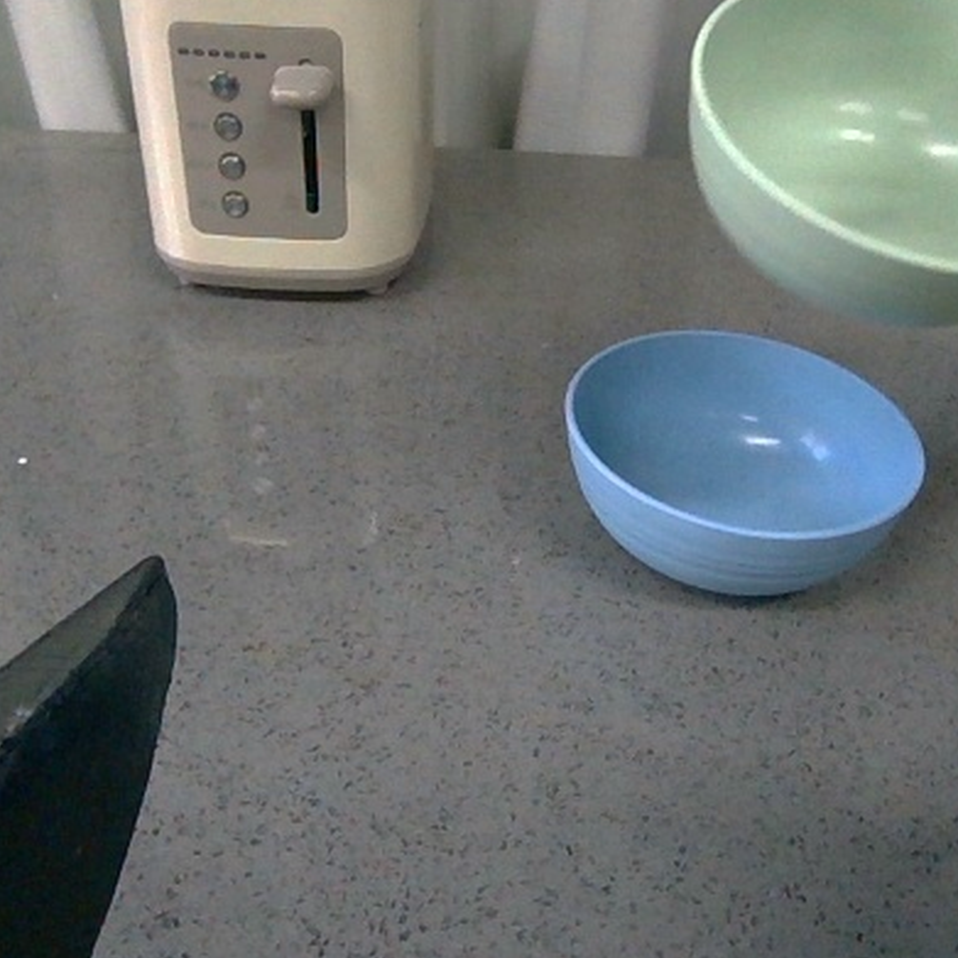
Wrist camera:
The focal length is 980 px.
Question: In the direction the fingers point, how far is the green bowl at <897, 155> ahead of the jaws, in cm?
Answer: 29.2

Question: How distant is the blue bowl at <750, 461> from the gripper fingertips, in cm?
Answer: 33.1

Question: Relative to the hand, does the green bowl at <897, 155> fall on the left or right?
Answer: right

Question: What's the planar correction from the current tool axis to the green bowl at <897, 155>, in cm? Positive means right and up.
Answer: [15.2, -4.0]

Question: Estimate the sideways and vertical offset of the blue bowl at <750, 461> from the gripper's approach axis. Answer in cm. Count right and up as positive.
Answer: [10.6, -16.5]

